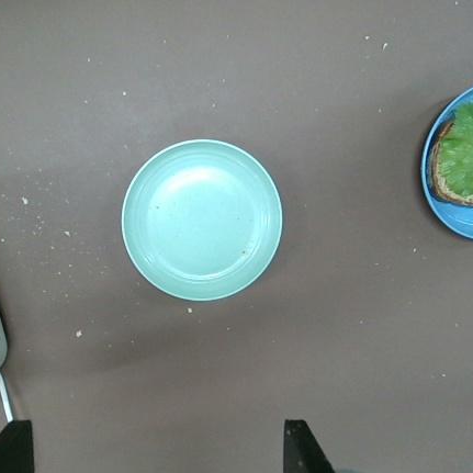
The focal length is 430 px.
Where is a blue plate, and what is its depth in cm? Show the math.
Position in the image: (201, 209)
Opposite edges: (201, 139), (201, 300)
Size in pixels = 300 − 139 = 161 px
Physical size ≈ 19.9 cm
Distance from the camera = focal length × physical size ÷ size in pixels = 430 × 19.9 ÷ 161 = 53.1 cm
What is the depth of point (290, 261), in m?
0.563
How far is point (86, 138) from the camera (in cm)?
52.1
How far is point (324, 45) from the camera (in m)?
0.515
